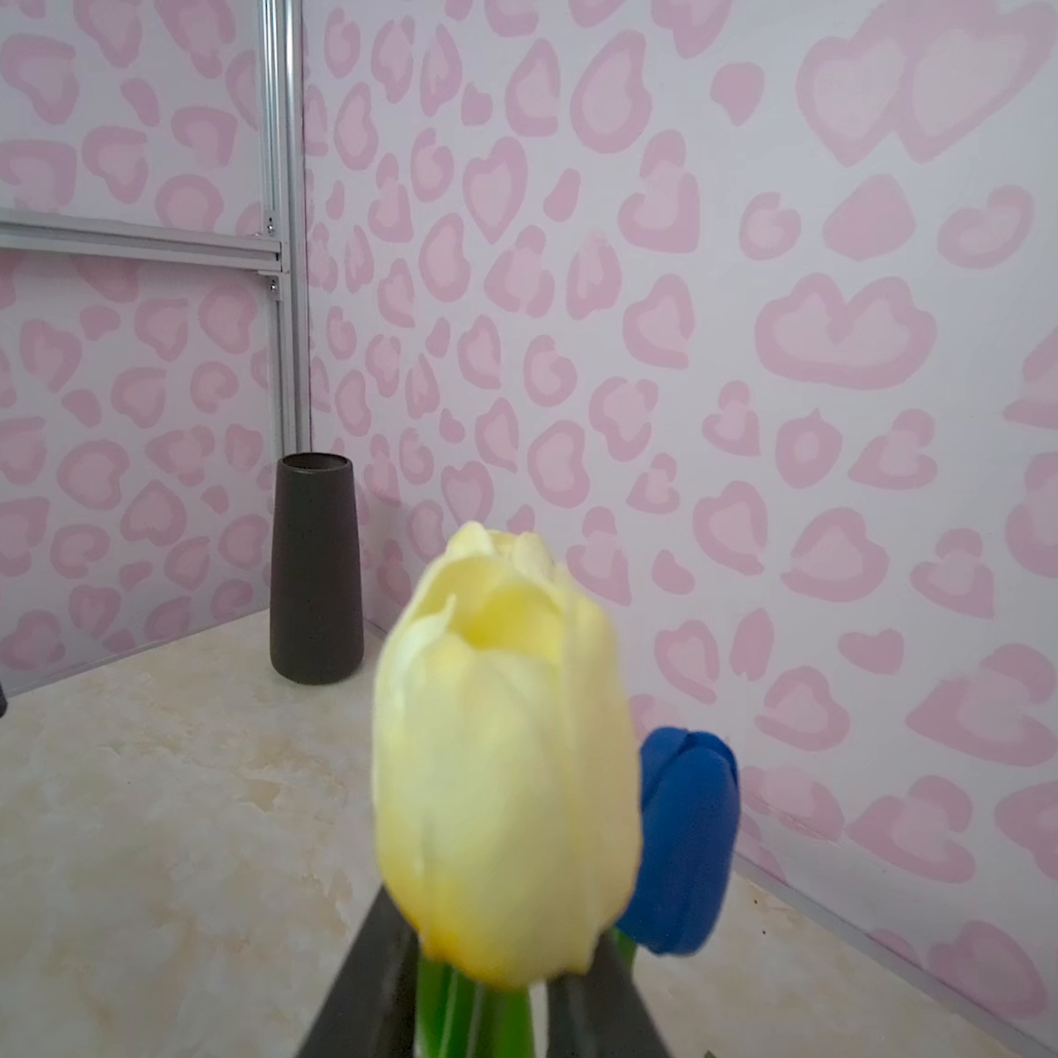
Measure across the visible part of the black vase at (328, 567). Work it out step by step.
Real size ≈ 8.5 cm
Endpoints: (271, 569), (360, 567)
Size in pixels = √((360 - 271)² + (569 - 567)²) = 89 px
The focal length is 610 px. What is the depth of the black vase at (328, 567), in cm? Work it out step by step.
Distance from the camera = focal length · real size / size in pixels = 610 · 8.5 / 89 = 58.3 cm
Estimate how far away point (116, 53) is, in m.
0.570
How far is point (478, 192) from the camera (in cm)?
55.2
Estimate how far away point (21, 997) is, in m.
0.350
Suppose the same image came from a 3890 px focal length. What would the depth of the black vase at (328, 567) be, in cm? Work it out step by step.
Distance from the camera = focal length · real size / size in pixels = 3890 · 8.5 / 89 = 371.5 cm
